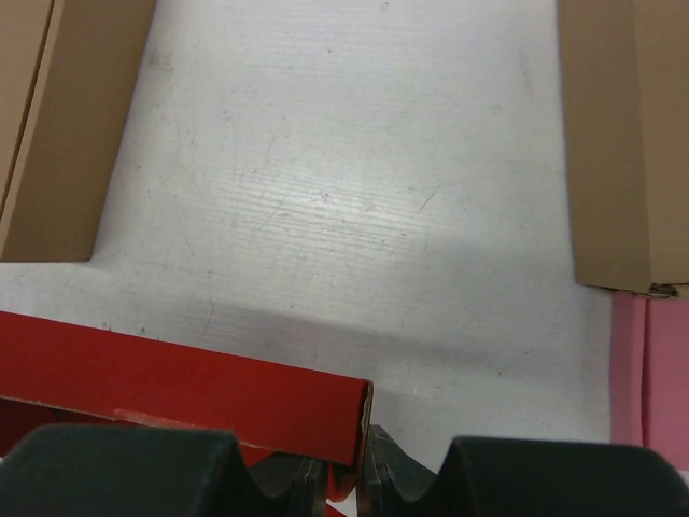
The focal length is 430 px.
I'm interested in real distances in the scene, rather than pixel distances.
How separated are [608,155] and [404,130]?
0.327 ft

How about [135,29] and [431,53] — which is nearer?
[431,53]

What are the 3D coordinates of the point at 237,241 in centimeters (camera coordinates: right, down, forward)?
(-6.1, -0.9, 24.9)

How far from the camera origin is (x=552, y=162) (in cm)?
22.0

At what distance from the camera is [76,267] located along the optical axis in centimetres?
26.6

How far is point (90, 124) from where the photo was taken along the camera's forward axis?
0.790 feet

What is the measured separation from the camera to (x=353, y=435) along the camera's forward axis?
4.02 inches

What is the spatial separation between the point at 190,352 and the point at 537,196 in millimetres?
189

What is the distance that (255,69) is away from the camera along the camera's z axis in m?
0.24

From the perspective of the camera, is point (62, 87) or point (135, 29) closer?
point (62, 87)

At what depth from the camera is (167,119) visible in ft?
0.84

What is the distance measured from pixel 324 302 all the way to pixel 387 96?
0.392 feet

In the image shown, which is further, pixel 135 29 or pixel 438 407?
pixel 135 29

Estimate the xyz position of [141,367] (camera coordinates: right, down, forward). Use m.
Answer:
(-0.051, 0.028, 0.107)

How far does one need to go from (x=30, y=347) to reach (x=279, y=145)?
0.17 meters

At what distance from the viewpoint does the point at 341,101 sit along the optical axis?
23.8 centimetres

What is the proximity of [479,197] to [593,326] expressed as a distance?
0.09 m

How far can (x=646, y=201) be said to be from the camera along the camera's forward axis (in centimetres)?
15.5

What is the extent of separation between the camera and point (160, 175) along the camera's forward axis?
0.26 metres

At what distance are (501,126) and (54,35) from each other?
229 millimetres

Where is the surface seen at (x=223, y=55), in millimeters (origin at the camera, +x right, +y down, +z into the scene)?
(-70, -119, 249)
